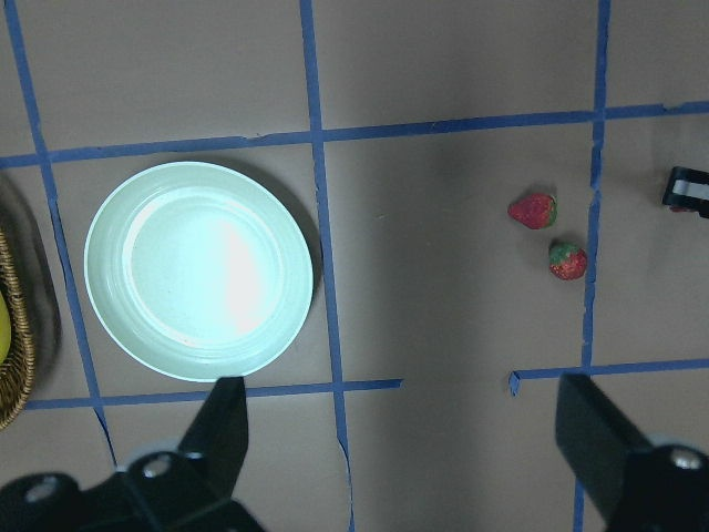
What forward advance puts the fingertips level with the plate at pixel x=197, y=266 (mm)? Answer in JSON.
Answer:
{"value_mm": 301}
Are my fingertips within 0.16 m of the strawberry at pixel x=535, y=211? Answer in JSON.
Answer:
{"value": false}
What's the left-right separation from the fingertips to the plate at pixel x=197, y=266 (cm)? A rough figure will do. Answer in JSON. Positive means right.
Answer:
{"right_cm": -17}
